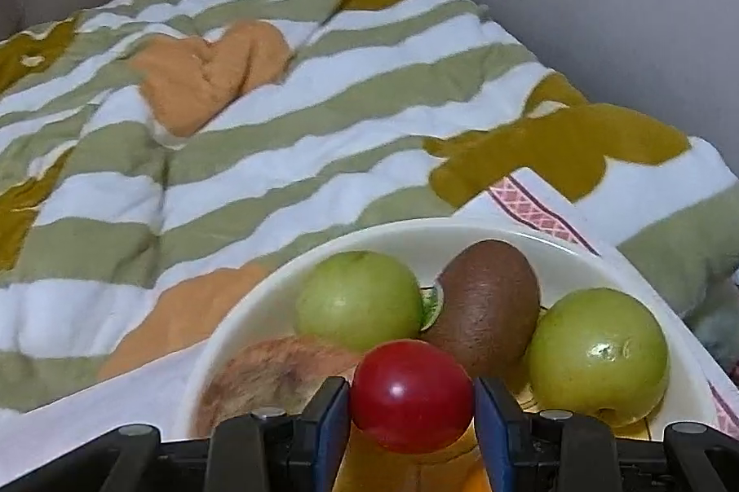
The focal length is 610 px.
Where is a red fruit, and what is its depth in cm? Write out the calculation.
Pixel: (413, 396)
Edge pixels: (411, 340), (411, 454)
Apparent size = 454 - 340 = 114 px
Real size ≈ 2.9 cm
Depth = focal length × real size / apparent size = 610 × 2.9 / 114 = 15.5 cm
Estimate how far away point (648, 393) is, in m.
0.208
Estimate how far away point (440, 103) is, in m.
0.691
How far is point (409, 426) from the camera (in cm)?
14.3
